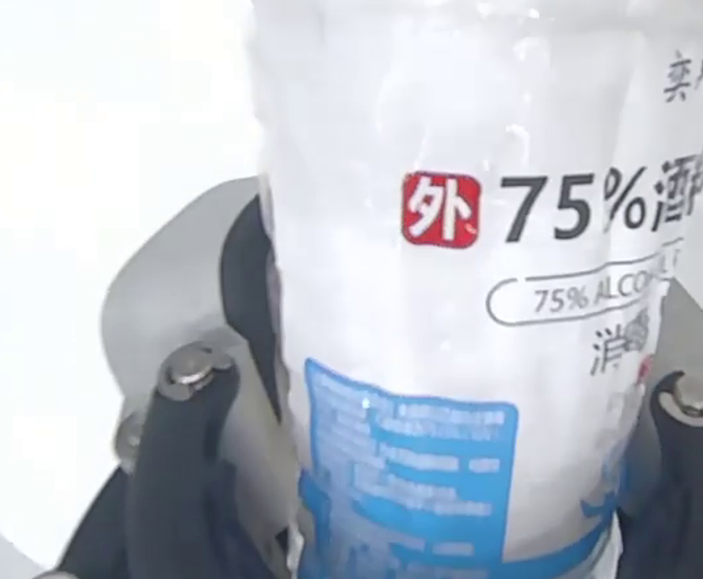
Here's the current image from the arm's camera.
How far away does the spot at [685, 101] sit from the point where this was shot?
approx. 0.06 m
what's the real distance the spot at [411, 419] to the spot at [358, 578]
approx. 0.03 m
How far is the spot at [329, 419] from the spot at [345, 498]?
approx. 0.01 m
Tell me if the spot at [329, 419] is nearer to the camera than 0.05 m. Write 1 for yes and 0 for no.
0
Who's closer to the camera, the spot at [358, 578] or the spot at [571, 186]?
the spot at [571, 186]
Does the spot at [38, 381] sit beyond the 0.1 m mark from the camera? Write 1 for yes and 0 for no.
1
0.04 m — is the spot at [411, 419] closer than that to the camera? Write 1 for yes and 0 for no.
0
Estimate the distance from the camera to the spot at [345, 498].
approx. 0.09 m
